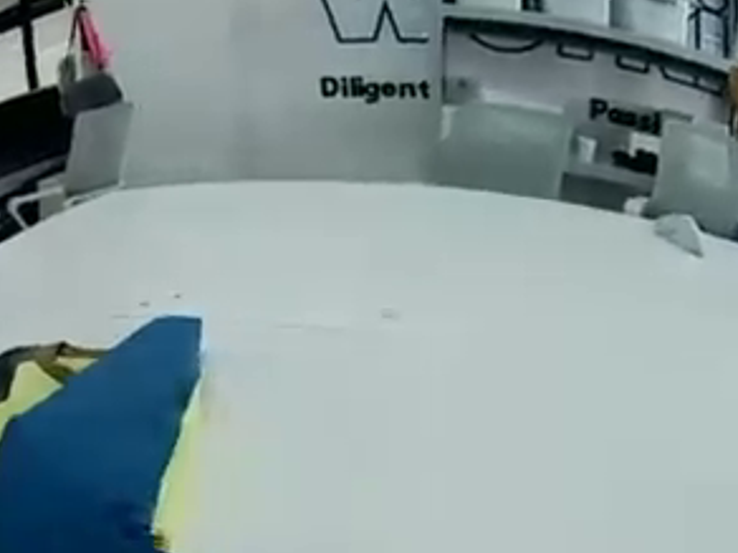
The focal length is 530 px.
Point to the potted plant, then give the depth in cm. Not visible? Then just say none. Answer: none
